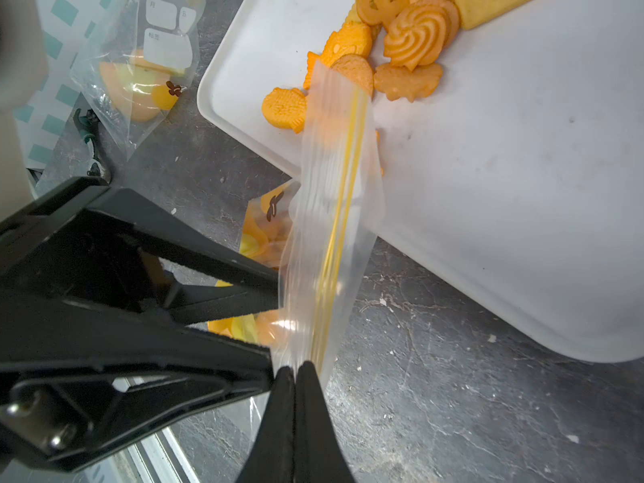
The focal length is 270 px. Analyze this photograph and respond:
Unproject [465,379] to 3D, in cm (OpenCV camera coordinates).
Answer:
(8.6, 7.9, 17.9)

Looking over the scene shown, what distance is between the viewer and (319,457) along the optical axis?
0.204ft

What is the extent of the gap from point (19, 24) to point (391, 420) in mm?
240

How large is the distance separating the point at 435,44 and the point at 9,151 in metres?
0.23

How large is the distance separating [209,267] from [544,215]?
0.19 meters

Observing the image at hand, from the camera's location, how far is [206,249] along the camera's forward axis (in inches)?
4.34

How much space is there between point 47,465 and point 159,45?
301 millimetres

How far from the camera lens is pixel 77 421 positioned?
81mm

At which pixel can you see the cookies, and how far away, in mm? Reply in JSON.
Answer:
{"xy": [414, 37], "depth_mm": 186}

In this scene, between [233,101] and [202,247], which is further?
[233,101]

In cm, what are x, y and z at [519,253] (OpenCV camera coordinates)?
(11.6, 0.7, 17.7)

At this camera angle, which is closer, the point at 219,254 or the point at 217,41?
the point at 219,254

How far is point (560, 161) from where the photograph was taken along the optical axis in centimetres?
17.6

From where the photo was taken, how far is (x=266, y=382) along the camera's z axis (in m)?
0.09

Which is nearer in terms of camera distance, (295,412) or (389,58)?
(295,412)

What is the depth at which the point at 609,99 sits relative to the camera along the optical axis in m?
0.17

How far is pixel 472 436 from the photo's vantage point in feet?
0.57

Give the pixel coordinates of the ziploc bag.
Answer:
(334, 200)

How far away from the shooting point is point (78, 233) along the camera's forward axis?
0.296 ft
